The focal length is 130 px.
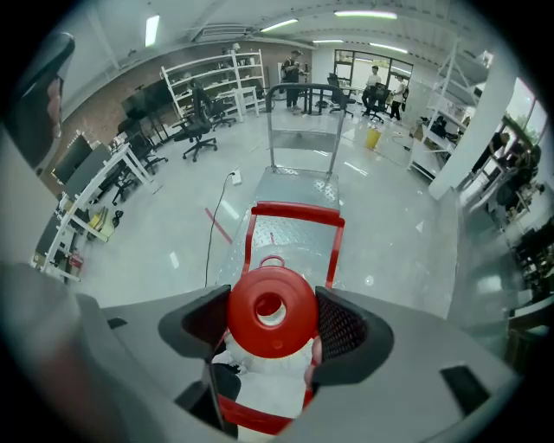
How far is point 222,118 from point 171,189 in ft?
7.450

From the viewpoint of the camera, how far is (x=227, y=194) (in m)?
1.270

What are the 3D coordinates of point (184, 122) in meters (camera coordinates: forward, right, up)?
(1.263, -1.208, 1.350)

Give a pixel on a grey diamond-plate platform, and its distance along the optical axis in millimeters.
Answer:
[299, 197], 904 millimeters

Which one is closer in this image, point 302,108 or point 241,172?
point 241,172

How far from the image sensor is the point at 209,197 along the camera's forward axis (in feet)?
4.172

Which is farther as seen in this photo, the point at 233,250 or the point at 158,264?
the point at 158,264

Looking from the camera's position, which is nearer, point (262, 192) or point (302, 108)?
point (262, 192)

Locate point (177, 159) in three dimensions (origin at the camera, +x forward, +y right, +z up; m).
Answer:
(1.894, -1.788, 1.168)

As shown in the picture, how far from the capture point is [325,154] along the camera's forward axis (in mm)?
1535

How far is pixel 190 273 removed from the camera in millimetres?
876

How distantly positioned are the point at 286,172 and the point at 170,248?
123.4 centimetres

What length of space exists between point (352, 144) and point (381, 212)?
1358 millimetres

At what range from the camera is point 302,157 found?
1517 mm

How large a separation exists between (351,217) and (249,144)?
1.782 metres

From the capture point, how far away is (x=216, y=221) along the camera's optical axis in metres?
1.105

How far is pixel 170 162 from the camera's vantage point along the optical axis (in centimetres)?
189.4

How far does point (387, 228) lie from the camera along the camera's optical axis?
0.935m

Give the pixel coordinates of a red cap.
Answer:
(272, 310)
